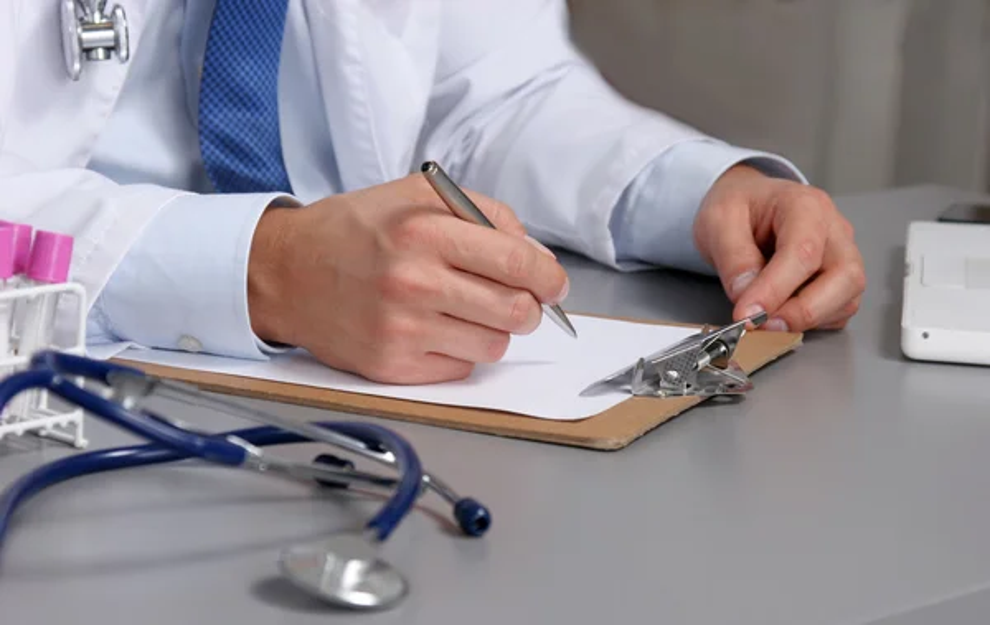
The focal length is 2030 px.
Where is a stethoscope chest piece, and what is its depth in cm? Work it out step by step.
Position in the image: (344, 573)
Opposite edges: (282, 556), (408, 589)
Size in pixels = sqrt((408 - 282)^2 + (589 - 556)^2) = 130 px
Real size ≈ 4.5 cm
Distance = focal length * real size / size in pixels = 2030 * 4.5 / 130 = 70.3 cm
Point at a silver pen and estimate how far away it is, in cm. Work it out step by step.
Position in the image: (480, 220)
Opposite edges: (424, 164), (576, 337)
Size in pixels = sqrt((576 - 424)^2 + (337 - 164)^2) = 230 px
Real size ≈ 10.6 cm
Distance = focal length * real size / size in pixels = 2030 * 10.6 / 230 = 93.6 cm
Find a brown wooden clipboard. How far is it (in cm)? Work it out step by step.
Position in the image: (487, 419)
Opposite edges: (131, 365), (799, 340)
Size in pixels = sqrt((799 - 131)^2 + (365 - 340)^2) = 668 px
Real size ≈ 29.1 cm
Distance = focal length * real size / size in pixels = 2030 * 29.1 / 668 = 88.4 cm
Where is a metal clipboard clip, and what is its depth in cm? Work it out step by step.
Position in the image: (688, 366)
Opposite edges: (581, 394), (764, 322)
Size in pixels = sqrt((764 - 581)^2 + (394 - 322)^2) = 197 px
Real size ≈ 9.0 cm
Distance = focal length * real size / size in pixels = 2030 * 9.0 / 197 = 92.7 cm
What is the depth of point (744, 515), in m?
0.79
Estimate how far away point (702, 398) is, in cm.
92.1
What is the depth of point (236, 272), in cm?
98.8
